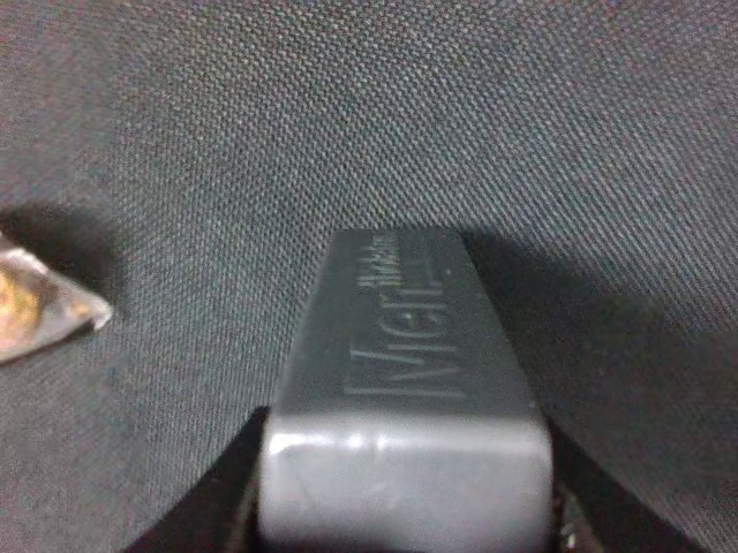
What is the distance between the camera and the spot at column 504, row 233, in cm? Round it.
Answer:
19
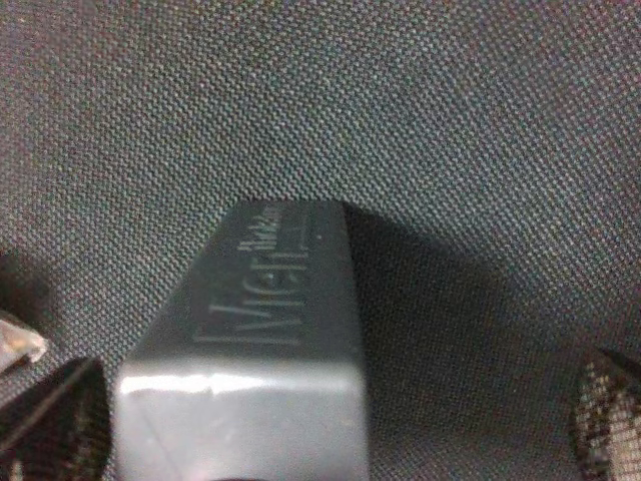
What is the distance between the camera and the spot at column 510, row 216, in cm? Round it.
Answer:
17
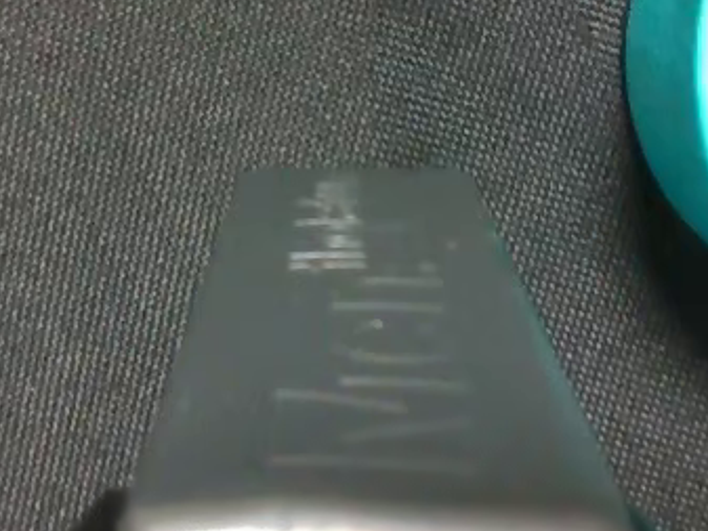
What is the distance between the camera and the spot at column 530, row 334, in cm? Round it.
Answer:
11
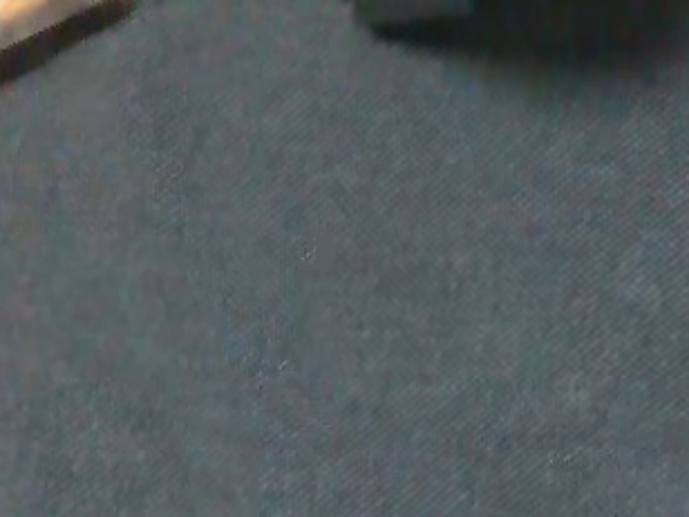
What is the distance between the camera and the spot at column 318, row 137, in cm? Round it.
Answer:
37
